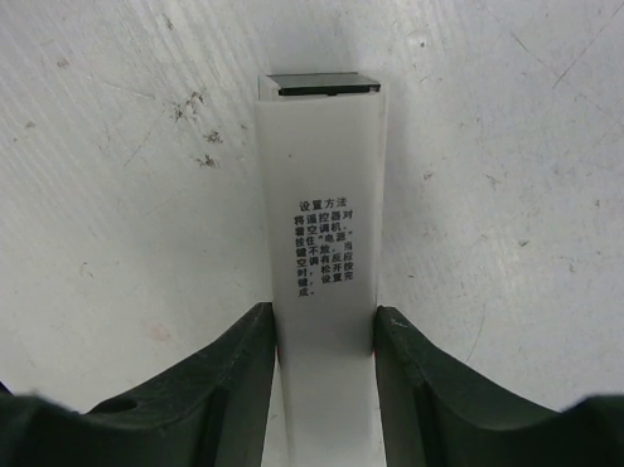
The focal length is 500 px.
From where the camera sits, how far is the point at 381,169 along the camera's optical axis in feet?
0.412

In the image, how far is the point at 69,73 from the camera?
141 mm

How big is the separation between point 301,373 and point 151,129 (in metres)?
0.083

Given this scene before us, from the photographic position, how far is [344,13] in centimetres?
13.2

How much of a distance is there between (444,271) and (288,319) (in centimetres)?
5.8

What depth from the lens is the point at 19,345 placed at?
0.180 meters

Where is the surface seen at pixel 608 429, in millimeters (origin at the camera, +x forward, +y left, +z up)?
(32, -20, -13)

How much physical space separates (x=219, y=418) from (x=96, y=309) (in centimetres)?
11.3

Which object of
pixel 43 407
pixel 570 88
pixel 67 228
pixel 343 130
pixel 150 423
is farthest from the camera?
pixel 67 228

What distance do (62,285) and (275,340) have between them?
79mm

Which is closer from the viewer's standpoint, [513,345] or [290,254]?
[290,254]

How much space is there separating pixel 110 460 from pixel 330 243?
0.282 ft

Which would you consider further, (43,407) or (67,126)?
(67,126)

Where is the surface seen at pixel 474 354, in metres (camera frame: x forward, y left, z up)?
(0.175, -0.059, -0.044)

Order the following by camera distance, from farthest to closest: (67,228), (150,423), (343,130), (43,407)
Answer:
(67,228) → (343,130) → (150,423) → (43,407)

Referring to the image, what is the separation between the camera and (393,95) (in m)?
0.140

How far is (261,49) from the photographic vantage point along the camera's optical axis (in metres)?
0.136

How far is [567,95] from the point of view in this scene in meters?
0.138

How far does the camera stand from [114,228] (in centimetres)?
16.0

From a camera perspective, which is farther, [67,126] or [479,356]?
[479,356]

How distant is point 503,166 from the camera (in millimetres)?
147

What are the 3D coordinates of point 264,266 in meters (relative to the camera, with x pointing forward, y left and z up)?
(0.163, 0.016, -0.011)
